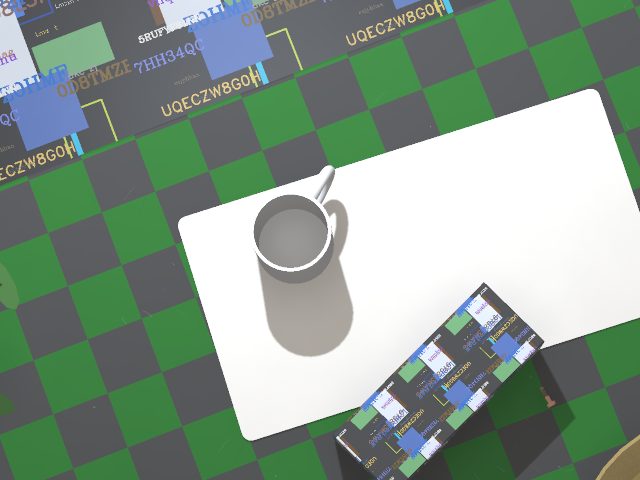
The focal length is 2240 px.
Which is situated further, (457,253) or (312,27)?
(312,27)

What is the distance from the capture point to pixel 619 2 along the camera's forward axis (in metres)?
2.023

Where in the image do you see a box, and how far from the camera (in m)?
(439, 388), 1.906 m

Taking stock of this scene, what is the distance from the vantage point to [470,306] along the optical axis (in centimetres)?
191.6

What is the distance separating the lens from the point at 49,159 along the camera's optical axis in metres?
2.685

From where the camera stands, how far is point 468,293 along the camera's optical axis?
1.987 meters

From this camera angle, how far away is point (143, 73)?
2.697 metres

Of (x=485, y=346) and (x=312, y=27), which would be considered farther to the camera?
(x=312, y=27)

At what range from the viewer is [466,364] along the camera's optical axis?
75.13 inches

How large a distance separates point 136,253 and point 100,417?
0.150m

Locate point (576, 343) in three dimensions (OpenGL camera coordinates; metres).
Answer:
(0.227, -0.092, -1.979)

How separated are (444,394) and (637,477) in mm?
194

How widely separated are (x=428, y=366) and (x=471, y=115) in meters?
0.247

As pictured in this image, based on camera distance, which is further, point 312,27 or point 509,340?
point 312,27

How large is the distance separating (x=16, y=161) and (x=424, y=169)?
82.1cm

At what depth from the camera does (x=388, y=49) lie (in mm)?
2024

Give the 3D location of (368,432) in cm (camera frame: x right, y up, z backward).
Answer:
(4.1, -16.4, -190.2)

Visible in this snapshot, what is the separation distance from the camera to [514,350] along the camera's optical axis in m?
1.909
